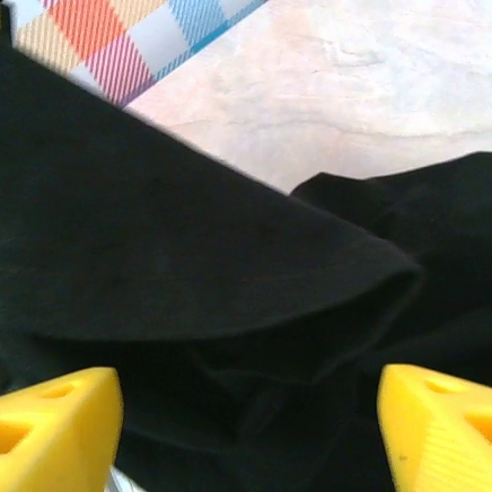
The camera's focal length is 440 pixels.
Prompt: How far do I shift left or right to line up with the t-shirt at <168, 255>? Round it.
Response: 0.02 m to the left

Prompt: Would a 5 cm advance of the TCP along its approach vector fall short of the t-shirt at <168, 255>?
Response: no

